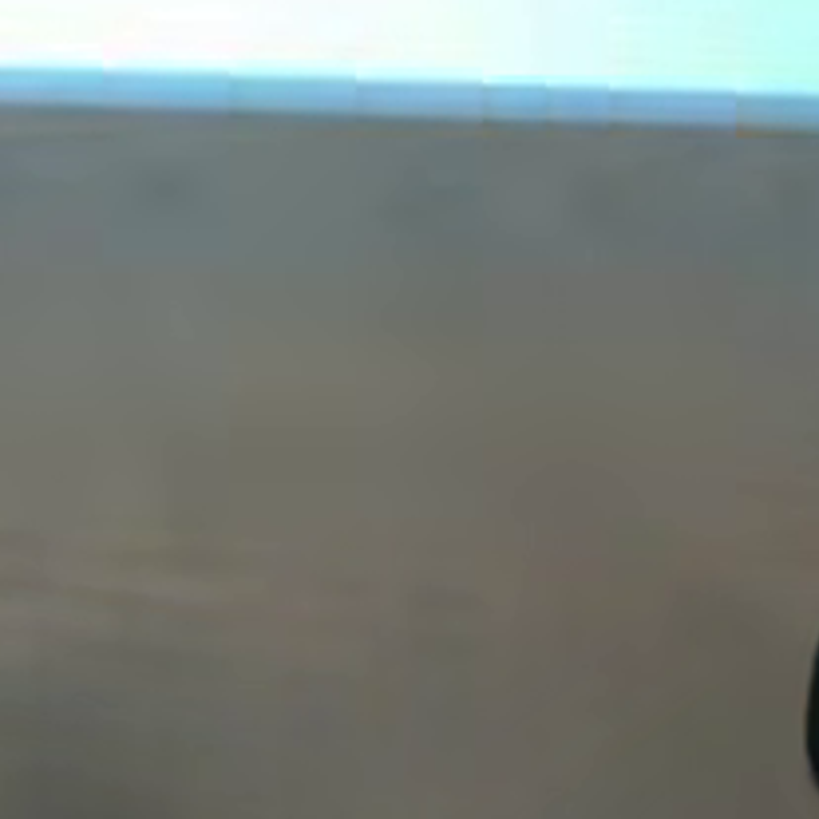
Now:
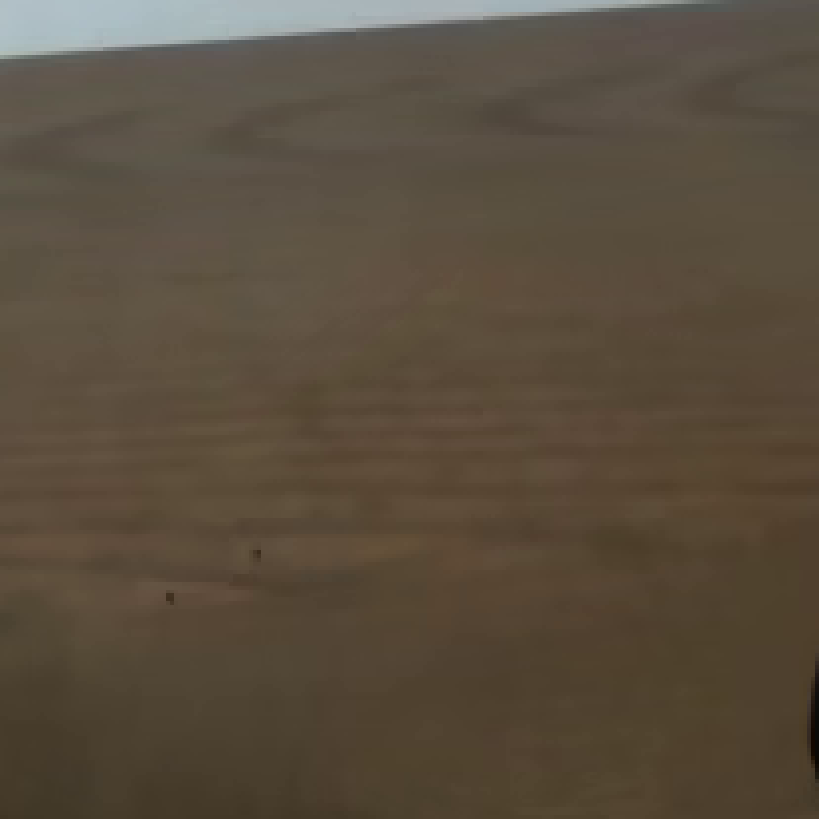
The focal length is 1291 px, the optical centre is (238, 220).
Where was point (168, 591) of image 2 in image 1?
[82, 608]
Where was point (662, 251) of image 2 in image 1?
[547, 326]
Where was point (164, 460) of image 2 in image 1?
[86, 484]
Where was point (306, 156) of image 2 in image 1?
[237, 196]
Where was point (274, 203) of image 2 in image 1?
[204, 241]
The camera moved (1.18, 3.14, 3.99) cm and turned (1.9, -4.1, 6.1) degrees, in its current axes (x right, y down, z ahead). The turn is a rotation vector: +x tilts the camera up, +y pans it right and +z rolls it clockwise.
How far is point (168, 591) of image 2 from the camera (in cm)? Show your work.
Match in image 1: (82, 608)
Lens distortion: small
Corrected for the turn = (82, 608) rotated by (-1.9, 4.1, -6.1) degrees = (218, 663)
Disparity in y = 663 − 591 = 72 px
Pixels from centre = 663 − 220 = 443 px
Depth = (focal length × move down − pixels from centre × move ahead) / disparity = (1291 × 3.14 − 443 × 3.99) / 72 = (4053.74 − 1767.57) / 72 = 2286.17 / 72 = 31.8 cm
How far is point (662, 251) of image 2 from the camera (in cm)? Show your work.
Match in image 1: (547, 326)
Lens distortion: small
Corrected for the turn = (547, 326) rotated by (-1.9, 4.1, -6.1) degrees = (660, 333)
Disparity in y = 333 − 251 = 82 px
Pixels from centre = 333 − 220 = 113 px
Depth = (focal length × move down − pixels from centre × move ahead) / disparity = (1291 × 3.14 − 113 × 3.99) / 82 = (4053.74 − 450.87) / 82 = 3602.87 / 82 = 43.9 cm
